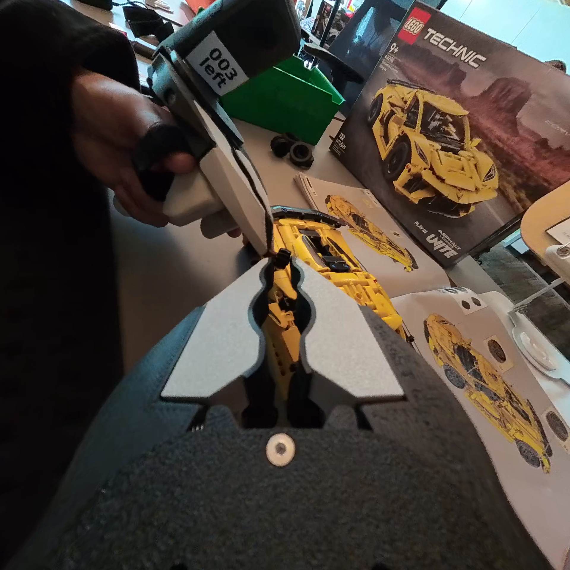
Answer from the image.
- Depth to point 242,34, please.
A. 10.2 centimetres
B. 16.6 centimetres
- B. 16.6 centimetres
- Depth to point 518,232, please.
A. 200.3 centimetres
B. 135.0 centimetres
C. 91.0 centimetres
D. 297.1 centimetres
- D. 297.1 centimetres
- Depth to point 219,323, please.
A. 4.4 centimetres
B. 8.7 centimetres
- B. 8.7 centimetres
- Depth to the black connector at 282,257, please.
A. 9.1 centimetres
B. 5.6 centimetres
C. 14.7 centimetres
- C. 14.7 centimetres
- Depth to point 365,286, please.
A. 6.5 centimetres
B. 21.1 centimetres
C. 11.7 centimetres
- B. 21.1 centimetres
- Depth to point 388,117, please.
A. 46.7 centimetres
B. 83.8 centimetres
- A. 46.7 centimetres
